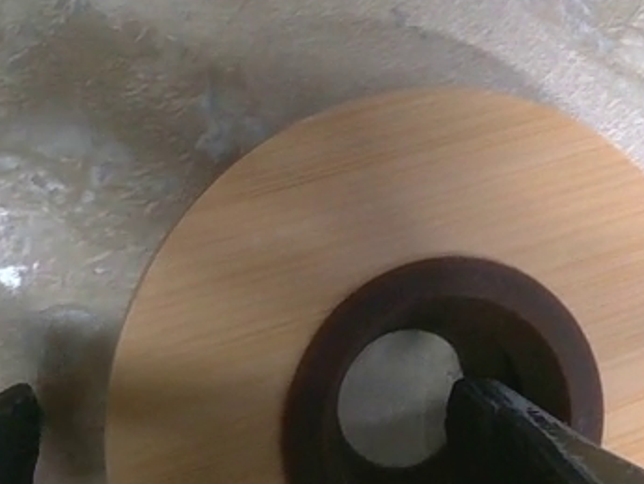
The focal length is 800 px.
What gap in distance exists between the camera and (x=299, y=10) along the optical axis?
16.0cm

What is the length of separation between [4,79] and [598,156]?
110 mm

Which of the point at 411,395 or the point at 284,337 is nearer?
the point at 284,337

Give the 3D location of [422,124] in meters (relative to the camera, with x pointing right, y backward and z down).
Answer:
(0.017, -0.140, -0.020)

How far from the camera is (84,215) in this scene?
0.150 metres

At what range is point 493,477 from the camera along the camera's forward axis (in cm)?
12.1

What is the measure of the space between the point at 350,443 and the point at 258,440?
34mm

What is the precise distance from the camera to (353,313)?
0.137 m

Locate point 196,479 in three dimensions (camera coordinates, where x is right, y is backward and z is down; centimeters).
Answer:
(-2.1, -13.2, 3.9)

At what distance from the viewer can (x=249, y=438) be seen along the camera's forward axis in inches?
5.26

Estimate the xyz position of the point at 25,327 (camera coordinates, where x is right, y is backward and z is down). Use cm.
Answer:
(-5.6, -14.8, 1.6)

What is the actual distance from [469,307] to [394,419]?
3.3cm

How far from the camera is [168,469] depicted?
13.1 cm

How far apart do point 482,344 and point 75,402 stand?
8.0 centimetres

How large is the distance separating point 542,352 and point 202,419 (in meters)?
0.063

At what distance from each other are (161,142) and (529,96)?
0.079 metres

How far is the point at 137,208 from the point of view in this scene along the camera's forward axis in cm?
15.3

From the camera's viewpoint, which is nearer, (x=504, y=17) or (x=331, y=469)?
(x=331, y=469)

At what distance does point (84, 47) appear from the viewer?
150 millimetres

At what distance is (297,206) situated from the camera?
0.135 meters
